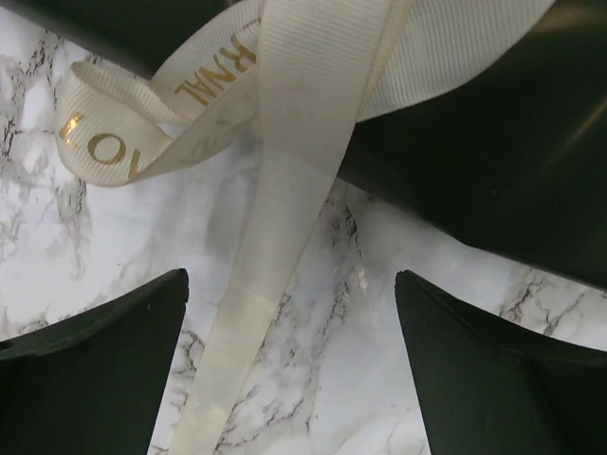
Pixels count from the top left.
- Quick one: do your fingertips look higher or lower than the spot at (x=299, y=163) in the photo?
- lower
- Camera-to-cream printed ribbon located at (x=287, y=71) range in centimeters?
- 8.3 cm
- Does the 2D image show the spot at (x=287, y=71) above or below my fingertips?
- above
